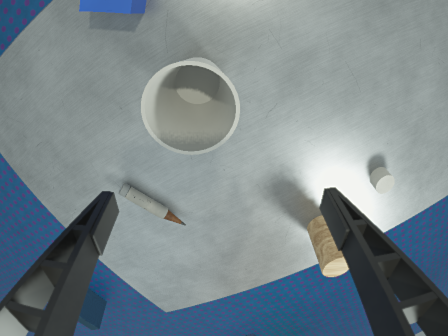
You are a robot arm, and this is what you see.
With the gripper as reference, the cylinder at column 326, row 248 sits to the right.
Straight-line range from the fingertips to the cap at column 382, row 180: 12.4 in.
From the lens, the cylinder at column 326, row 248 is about 12.7 in away.
